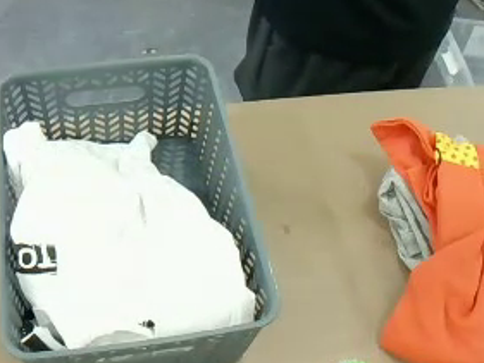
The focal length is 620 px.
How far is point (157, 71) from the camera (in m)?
0.644
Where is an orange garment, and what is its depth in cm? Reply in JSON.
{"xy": [474, 313], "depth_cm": 55.1}
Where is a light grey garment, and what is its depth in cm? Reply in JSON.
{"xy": [409, 226], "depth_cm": 64.6}
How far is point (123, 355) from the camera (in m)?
0.491
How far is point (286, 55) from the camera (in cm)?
100.4
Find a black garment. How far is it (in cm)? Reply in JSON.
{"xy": [274, 71], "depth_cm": 103.8}
